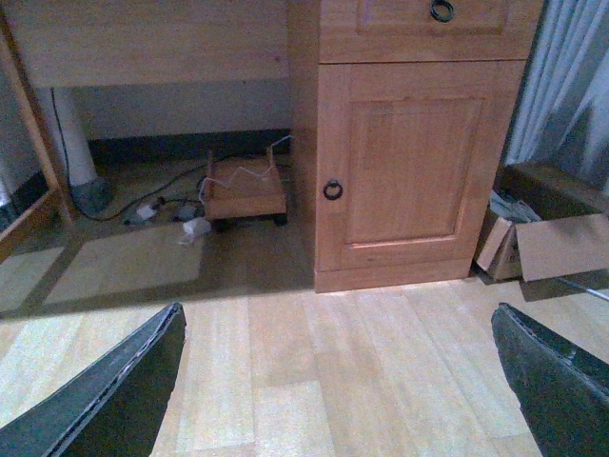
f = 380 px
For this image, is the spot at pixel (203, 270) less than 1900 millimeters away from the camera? yep
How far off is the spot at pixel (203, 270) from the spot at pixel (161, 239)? roughly 246 millimeters
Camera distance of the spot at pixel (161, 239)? roughly 1208 millimeters
